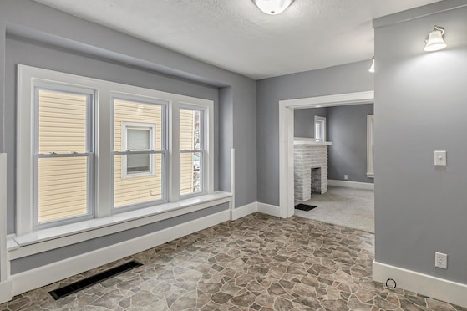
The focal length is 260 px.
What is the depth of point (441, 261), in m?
2.23
